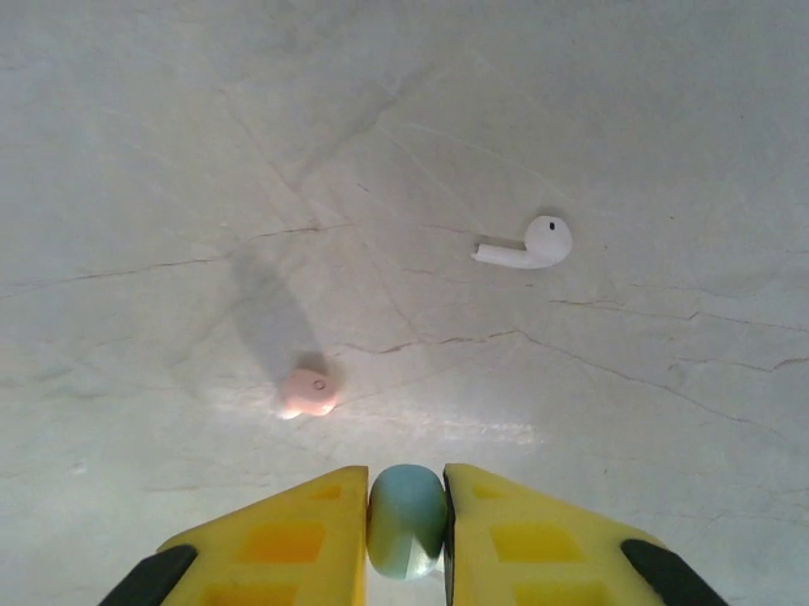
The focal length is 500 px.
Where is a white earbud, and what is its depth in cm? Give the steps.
Location: (546, 246)
Endpoints: (495, 265), (569, 229)
Span in the image = √((569 - 495)² + (265 - 229)²) = 82 px
Actual span ≈ 2.7 cm
Distance = focal length × actual span / span in the image = 500 × 2.7 / 82 = 16.5 cm
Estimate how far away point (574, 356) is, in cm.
18.2
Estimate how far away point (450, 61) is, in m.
0.162
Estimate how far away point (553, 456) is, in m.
0.194
